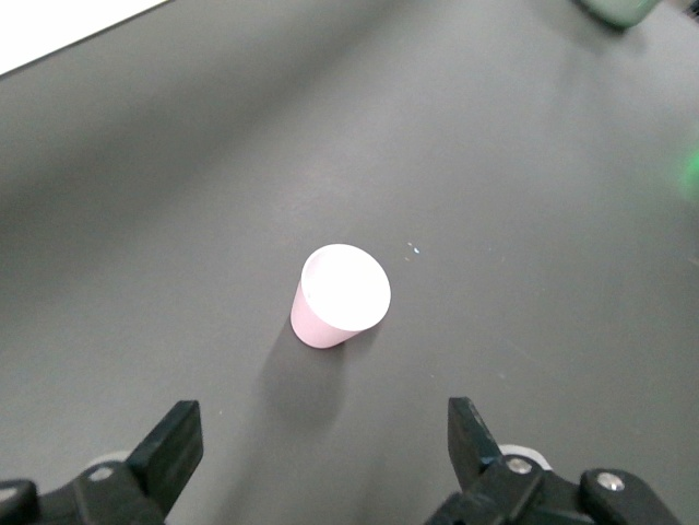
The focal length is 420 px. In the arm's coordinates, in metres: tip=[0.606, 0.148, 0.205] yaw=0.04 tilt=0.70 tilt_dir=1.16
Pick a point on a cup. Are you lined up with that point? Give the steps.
Cup: pixel (343, 292)
Spot straight below the gripper: (254, 472)
Error right in the picture ≈ 0.053 m
Error up in the picture ≈ 0.135 m
Picture right, in the arm's axes = (cos(yaw), sin(yaw)) = (cos(0.04), sin(0.04)) = (0.999, 0.040)
Picture up, in the arm's axes = (-sin(yaw), cos(yaw)) = (-0.040, 0.999)
Move = error right · picture right + error up · picture up = 0.053 · (0.999, 0.040) + 0.135 · (-0.040, 0.999) = (0.048, 0.137) m
New position = tip + move = (0.606, 0.148) + (0.048, 0.137) = (0.654, 0.285) m
Distance to move = √(0.048² + 0.137²) = 0.145 m
Lined up (within 0.02 m)? 0.145 ≥ 0.02, so no
